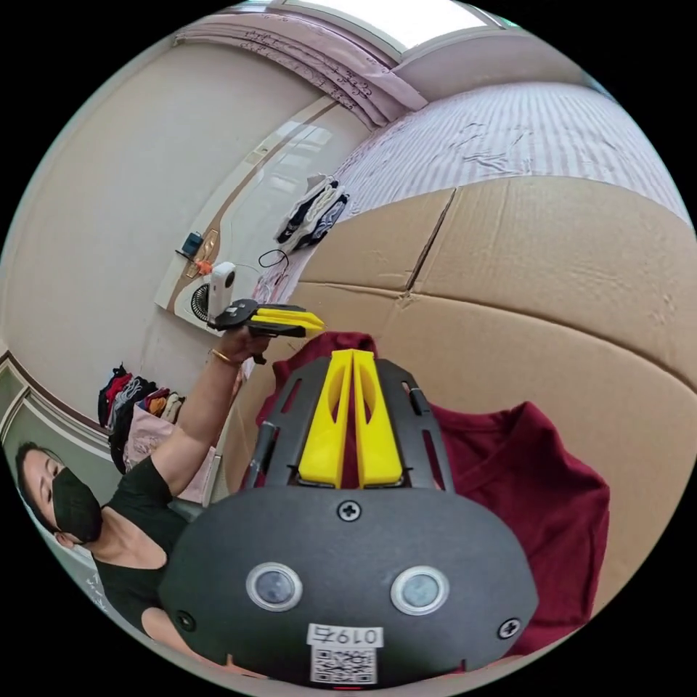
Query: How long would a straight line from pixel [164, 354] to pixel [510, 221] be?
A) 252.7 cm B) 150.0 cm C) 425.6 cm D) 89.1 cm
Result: B
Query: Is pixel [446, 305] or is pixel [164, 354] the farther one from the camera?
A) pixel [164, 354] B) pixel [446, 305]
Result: A
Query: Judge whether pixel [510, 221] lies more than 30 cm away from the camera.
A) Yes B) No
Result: B
